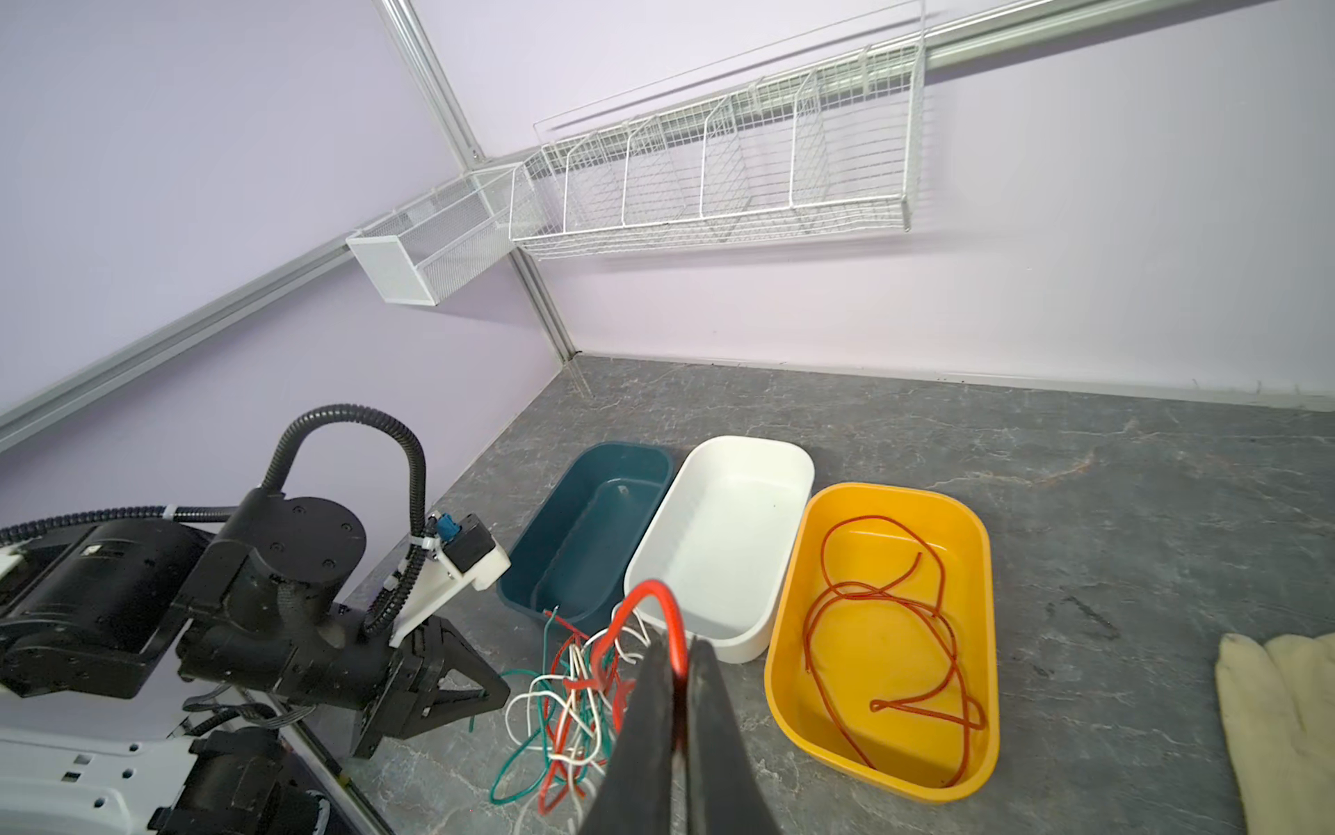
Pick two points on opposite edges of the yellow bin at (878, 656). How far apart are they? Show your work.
Physical span ≈ 24.6 cm
Edges: (882, 486), (882, 788)
Apparent span = 788 - 486 = 302 px
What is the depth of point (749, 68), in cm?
56.8
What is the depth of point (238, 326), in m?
0.632
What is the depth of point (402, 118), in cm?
77.7
